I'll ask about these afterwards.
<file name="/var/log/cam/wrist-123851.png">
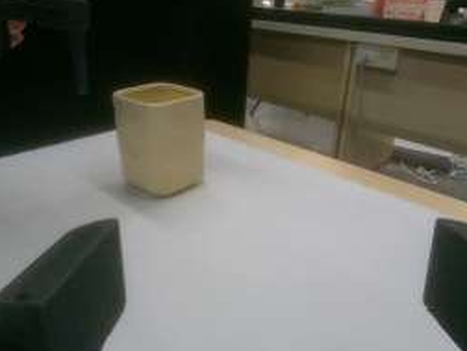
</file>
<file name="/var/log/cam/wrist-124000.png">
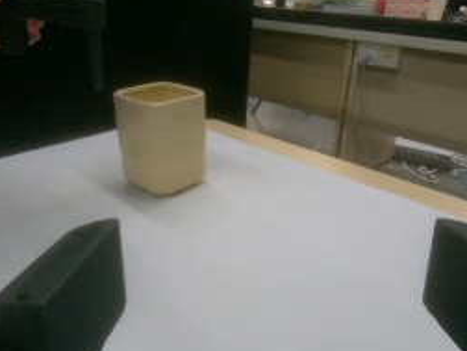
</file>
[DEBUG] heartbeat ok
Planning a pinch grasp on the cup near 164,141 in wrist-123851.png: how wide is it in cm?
approx. 9.6 centimetres
